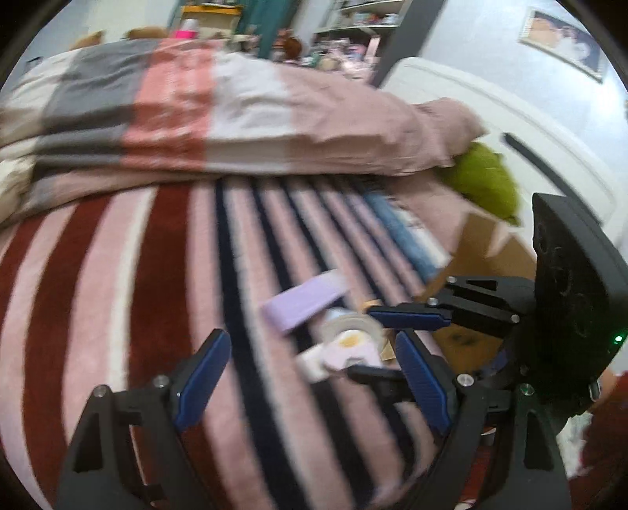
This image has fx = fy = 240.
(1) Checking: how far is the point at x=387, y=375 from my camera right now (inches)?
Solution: Seen from the camera, the point at x=387, y=375 lies at a depth of 5.3 inches.
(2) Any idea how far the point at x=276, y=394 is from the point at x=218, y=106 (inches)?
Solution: The distance separating the point at x=276, y=394 and the point at x=218, y=106 is roughly 18.6 inches.
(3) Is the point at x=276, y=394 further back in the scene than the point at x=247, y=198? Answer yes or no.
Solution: No.
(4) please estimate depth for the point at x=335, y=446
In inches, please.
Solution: The depth of the point at x=335, y=446 is 7.3 inches.
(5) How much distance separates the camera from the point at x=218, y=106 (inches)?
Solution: The z-distance from the camera to the point at x=218, y=106 is 14.0 inches.
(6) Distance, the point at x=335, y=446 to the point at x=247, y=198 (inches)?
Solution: A straight line from the point at x=335, y=446 to the point at x=247, y=198 would be 15.8 inches long.
